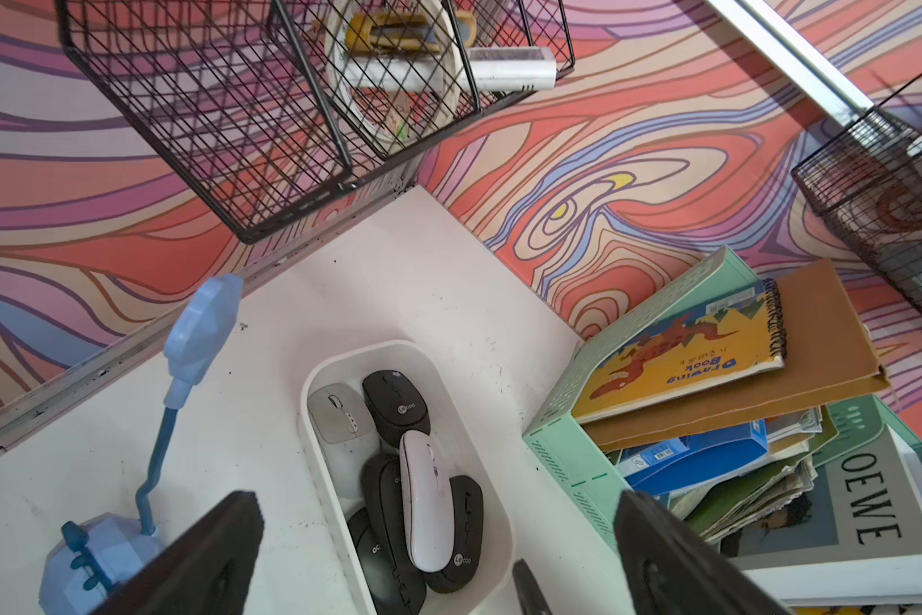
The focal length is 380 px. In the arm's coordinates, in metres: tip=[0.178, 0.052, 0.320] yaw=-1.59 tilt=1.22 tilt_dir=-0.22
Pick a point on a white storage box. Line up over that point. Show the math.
White storage box: at (447, 612)
Where the gripper would land: (250, 602)
Gap right in the image ≈ 0.161 m
Gap up in the image ≈ -0.004 m
Image right, in the arm's axes = (cos(yaw), sin(yaw)) = (cos(-1.59), sin(-1.59)) = (-0.019, -1.000)
Image up, in the arm's axes = (-sin(yaw), cos(yaw)) = (1.000, -0.019)
Move = gap right · image right + gap up · image up = 0.161 · (-0.019, -1.000) + (-0.004) · (1.000, -0.019) = (-0.007, -0.161) m
New position = tip + move = (0.178, 0.052) + (-0.007, -0.161) = (0.171, -0.109) m
Length of the move = √((-0.007)² + (-0.161)²) = 0.161 m
Lined up before the move (within 0.02 m)? 0.161 ≥ 0.02, so no
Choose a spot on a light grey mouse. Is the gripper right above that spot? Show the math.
Light grey mouse: at (341, 416)
Where the gripper would land: (250, 602)
Gap right in the image ≈ 0.040 m
Gap up in the image ≈ 0.141 m
Image right, in the arm's axes = (cos(yaw), sin(yaw)) = (cos(-1.59), sin(-1.59)) = (-0.019, -1.000)
Image up, in the arm's axes = (-sin(yaw), cos(yaw)) = (1.000, -0.019)
Move = gap right · image right + gap up · image up = 0.040 · (-0.019, -1.000) + 0.141 · (1.000, -0.019) = (0.140, -0.043) m
New position = tip + move = (0.178, 0.052) + (0.140, -0.043) = (0.318, 0.009) m
Length of the move = √(0.140² + (-0.043)²) = 0.146 m
Lined up (within 0.02 m)? 0.146 ≥ 0.02, so no
